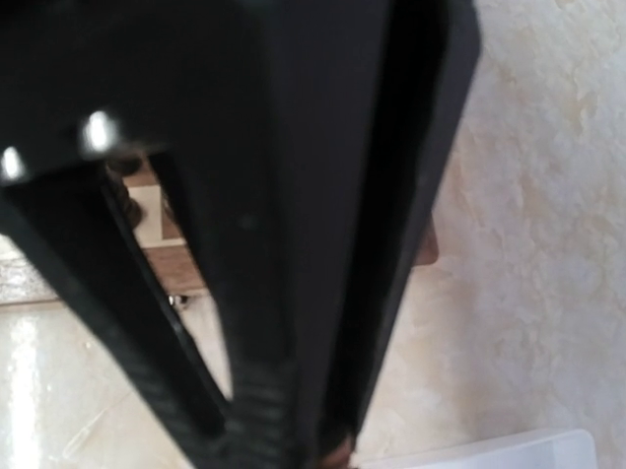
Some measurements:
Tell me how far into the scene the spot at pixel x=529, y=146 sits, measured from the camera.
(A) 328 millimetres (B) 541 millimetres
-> A
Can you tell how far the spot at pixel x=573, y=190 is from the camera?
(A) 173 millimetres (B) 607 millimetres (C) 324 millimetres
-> C
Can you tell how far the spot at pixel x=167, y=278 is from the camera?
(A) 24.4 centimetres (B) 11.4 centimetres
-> A
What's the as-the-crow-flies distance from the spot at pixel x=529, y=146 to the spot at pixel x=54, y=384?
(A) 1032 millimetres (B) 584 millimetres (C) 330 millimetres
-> C
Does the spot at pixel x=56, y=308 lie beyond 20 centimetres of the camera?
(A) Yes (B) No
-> A
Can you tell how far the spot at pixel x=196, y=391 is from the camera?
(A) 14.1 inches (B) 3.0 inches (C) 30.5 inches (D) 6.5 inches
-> B
